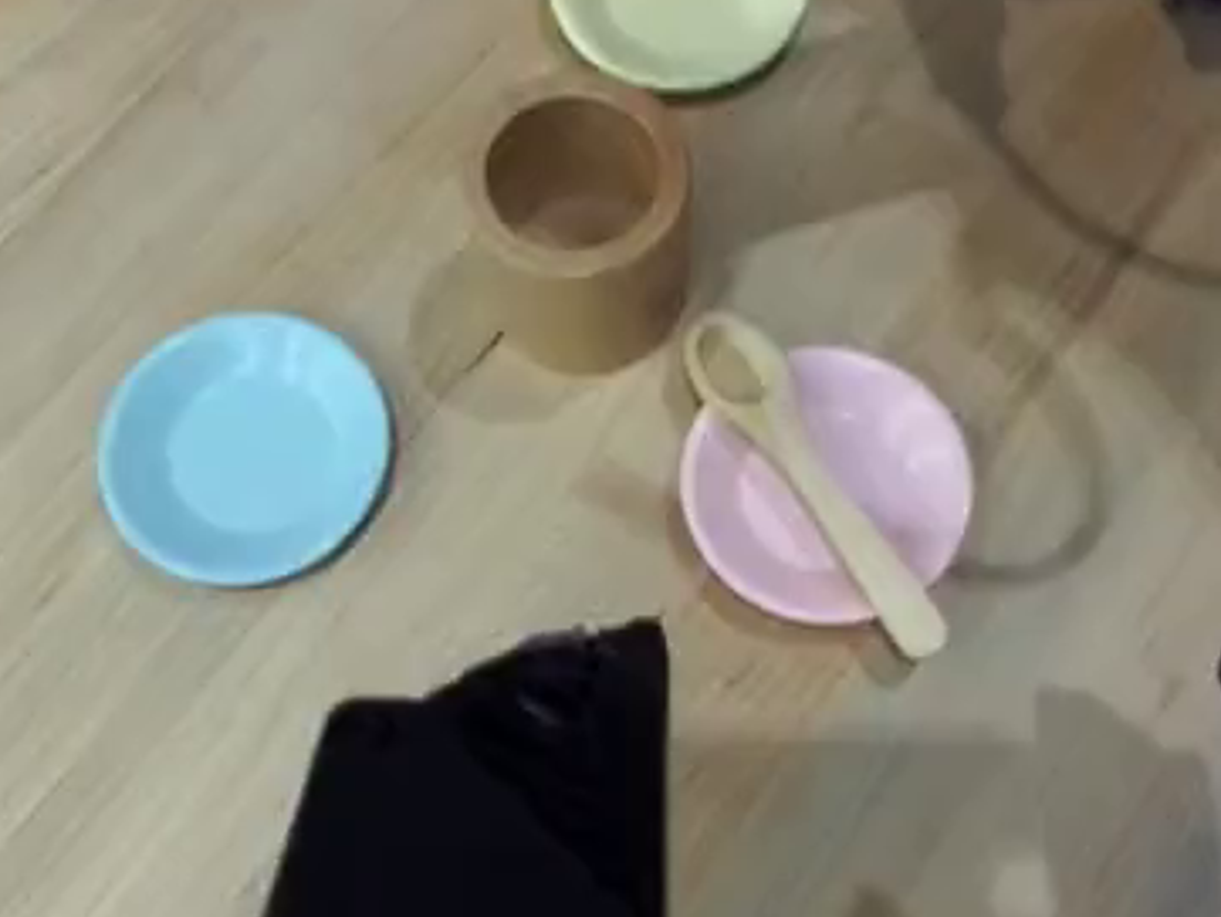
How wide should I open the fingers to get around the brown wooden container? The brown wooden container measures 53 millimetres across.
How distant is the pink plate at (887, 438) from the brown wooden container at (580, 160)? The segment joining the brown wooden container at (580, 160) and the pink plate at (887, 438) has a length of 114 millimetres.
Need the brown wooden container's length. Taking its longest dimension, the brown wooden container measures about 76 millimetres.
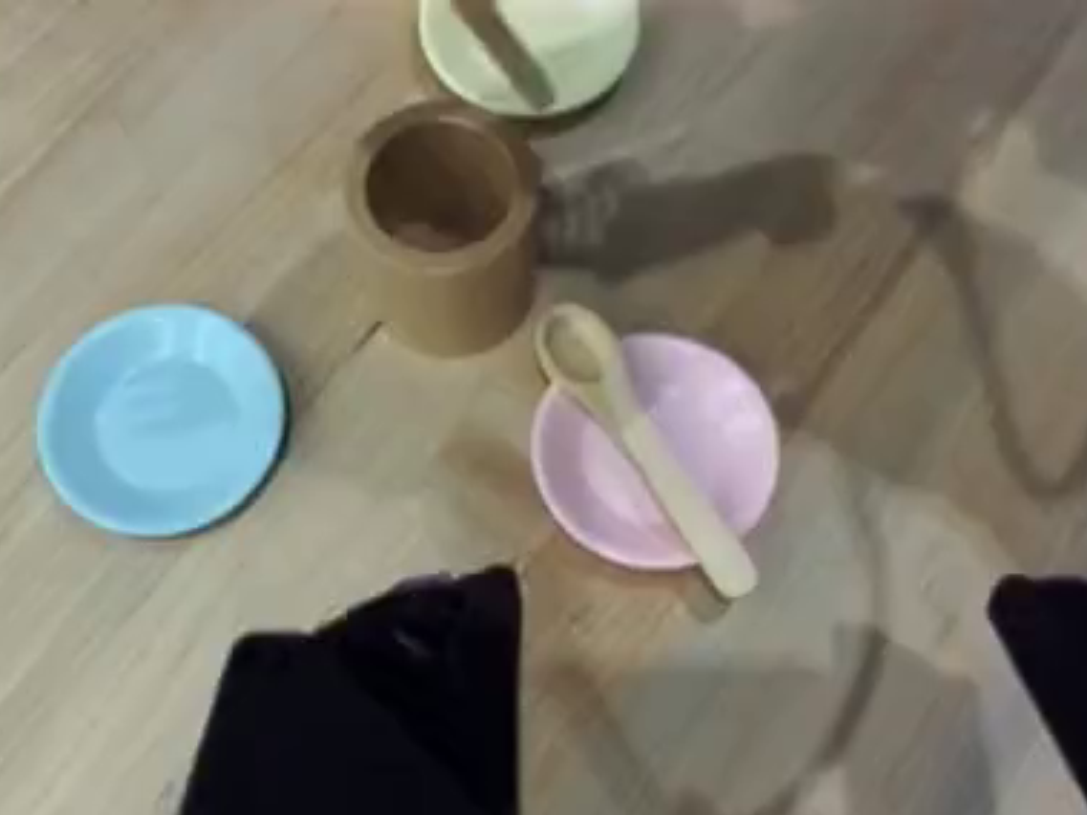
How wide should I open the fingers to get around the light blue plate at (164, 411)? The light blue plate at (164, 411) measures 79 millimetres across.
How distant is the light blue plate at (164, 411) from the brown wooden cup at (445, 173)? The segment joining the brown wooden cup at (445, 173) and the light blue plate at (164, 411) has a length of 120 millimetres.
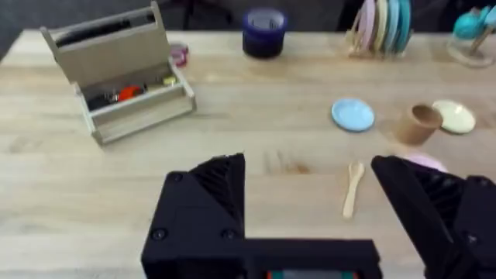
How distant is the small pale wooden spoon at (355, 167) from the light blue plate at (352, 113)? The segment joining the light blue plate at (352, 113) and the small pale wooden spoon at (355, 167) has a length of 122 millimetres.
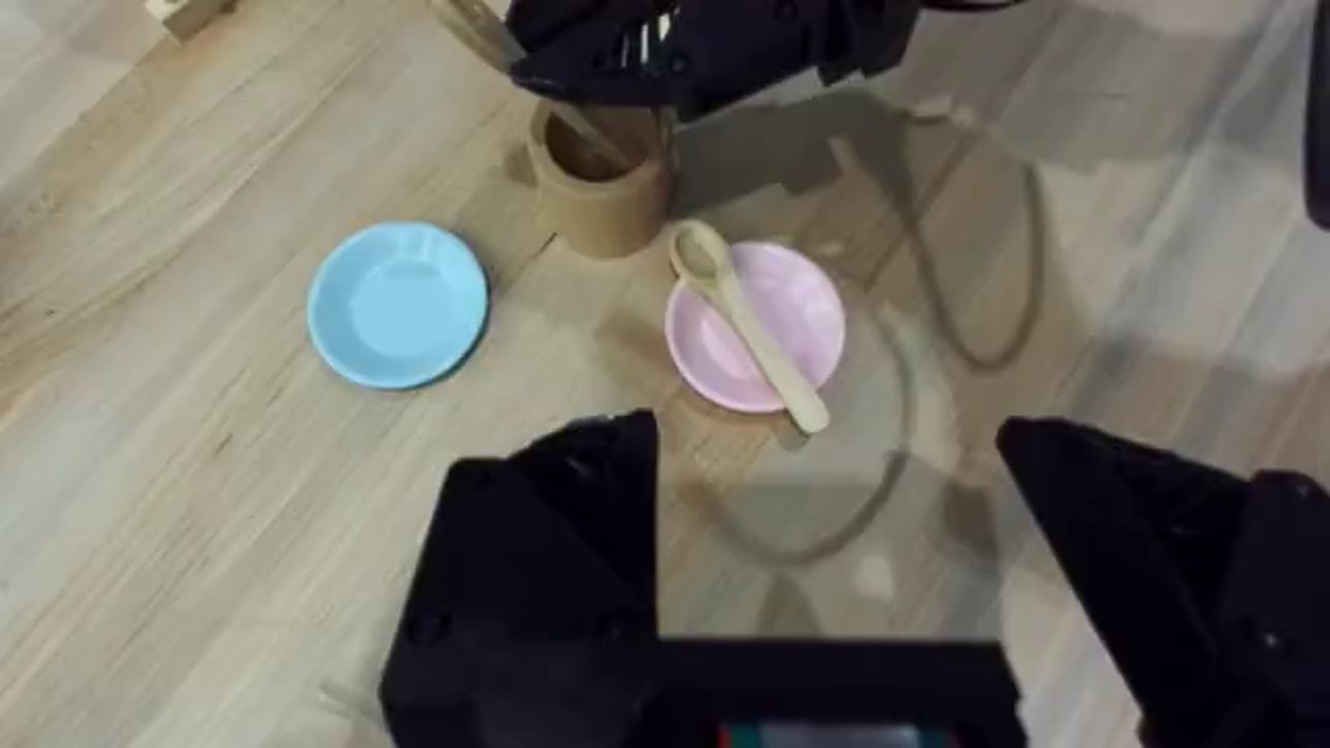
How distant is the light blue plate at (400, 298) from the small wooden spoon at (699, 248)? The segment joining the small wooden spoon at (699, 248) and the light blue plate at (400, 298) has a length of 138 millimetres.
